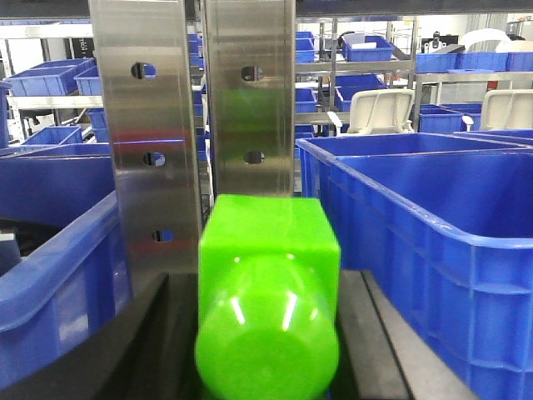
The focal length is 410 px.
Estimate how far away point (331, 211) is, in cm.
59.4
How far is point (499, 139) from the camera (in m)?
0.90
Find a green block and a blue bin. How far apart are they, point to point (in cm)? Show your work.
Green block: pixel (271, 242), depth: about 9.3 cm
Blue bin: pixel (433, 229), depth: about 27.8 cm
Difference across the image: about 11.6 cm
Depth difference = 27.8 - 9.3 = 18.5 cm
Straight-line distance = sqrt(difference across the image^2 + depth difference^2) = sqrt(11.6^2 + 18.5^2) = 21.8 cm
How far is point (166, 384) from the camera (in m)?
0.08
